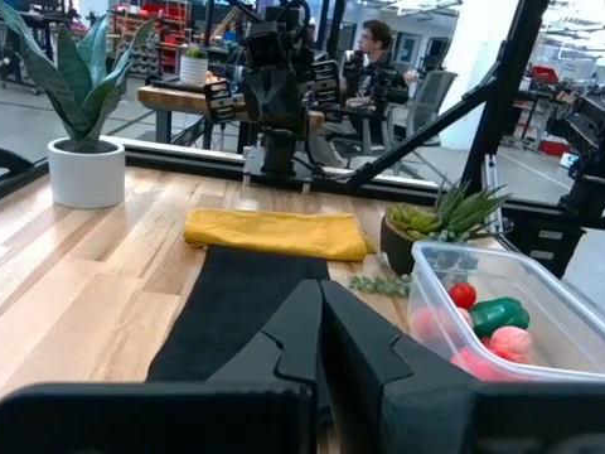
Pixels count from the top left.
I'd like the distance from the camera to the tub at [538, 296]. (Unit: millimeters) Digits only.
368
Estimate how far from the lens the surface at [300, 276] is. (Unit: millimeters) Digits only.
431
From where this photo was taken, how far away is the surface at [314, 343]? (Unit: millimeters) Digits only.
70
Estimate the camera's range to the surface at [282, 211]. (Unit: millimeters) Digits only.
640
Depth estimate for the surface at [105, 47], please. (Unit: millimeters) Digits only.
536
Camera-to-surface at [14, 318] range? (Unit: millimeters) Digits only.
319
